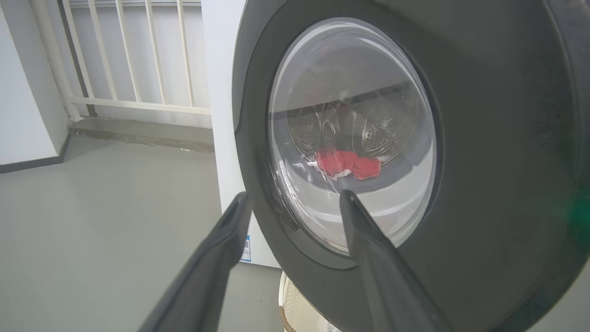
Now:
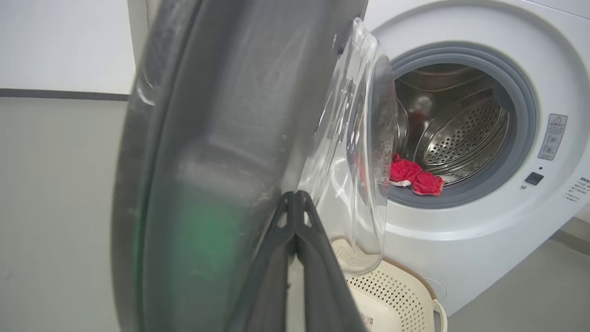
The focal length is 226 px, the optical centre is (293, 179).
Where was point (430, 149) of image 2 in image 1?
[365, 137]
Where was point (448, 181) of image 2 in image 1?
[384, 160]
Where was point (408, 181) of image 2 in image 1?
[348, 170]
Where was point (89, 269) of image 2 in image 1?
out of view
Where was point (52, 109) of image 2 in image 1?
out of view
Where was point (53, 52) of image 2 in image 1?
out of view
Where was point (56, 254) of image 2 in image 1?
out of view
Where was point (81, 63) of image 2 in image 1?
out of view
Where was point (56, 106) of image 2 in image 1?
out of view
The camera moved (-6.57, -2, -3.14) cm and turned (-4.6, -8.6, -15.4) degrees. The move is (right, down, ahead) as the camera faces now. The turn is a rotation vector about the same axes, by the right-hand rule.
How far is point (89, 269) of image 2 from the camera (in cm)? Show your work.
In image 1: out of view, so can't triangulate
Depth ≈ 54.8 cm
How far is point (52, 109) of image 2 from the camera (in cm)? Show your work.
In image 1: out of view, so can't triangulate
Depth ≈ 113.7 cm
